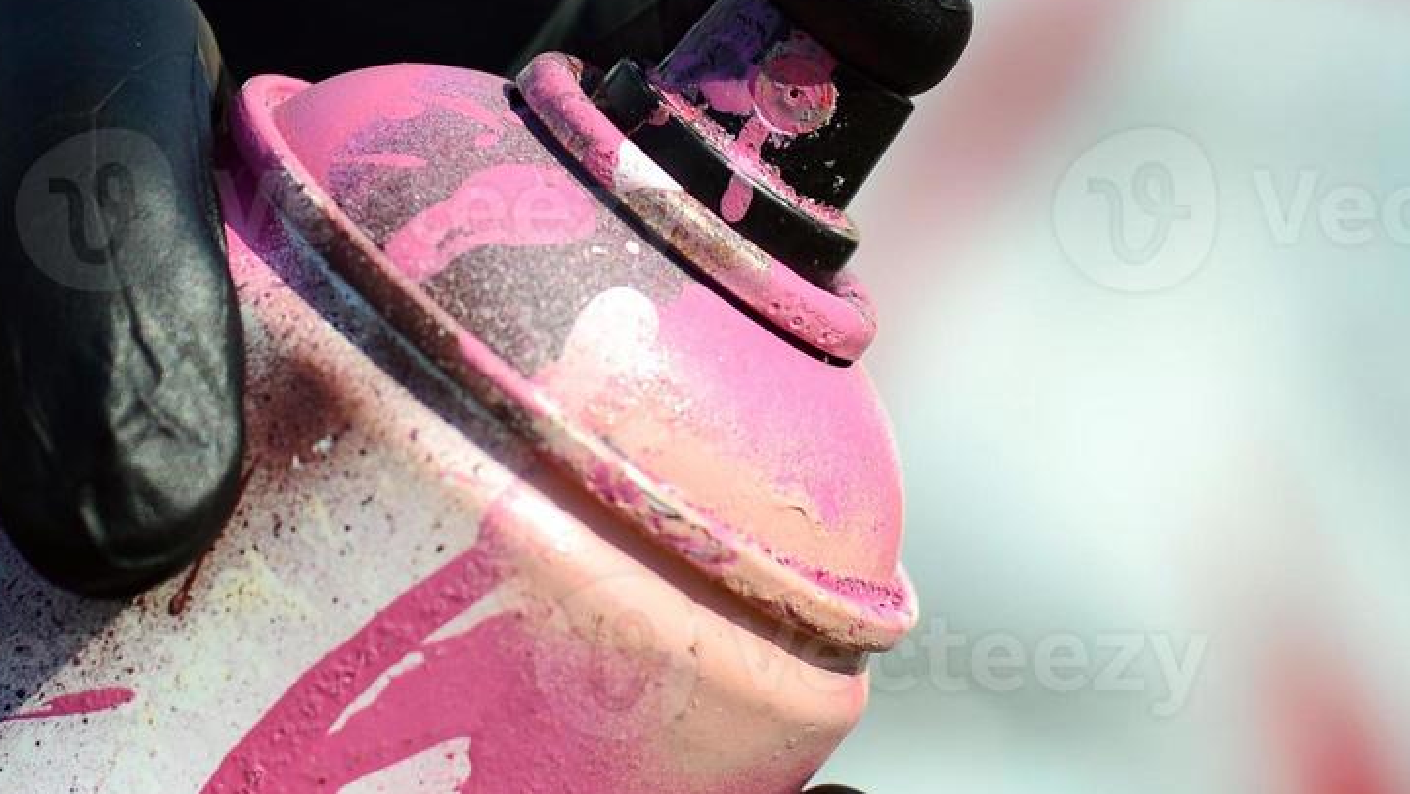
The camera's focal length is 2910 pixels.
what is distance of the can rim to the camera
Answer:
228mm
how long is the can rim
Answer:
66mm
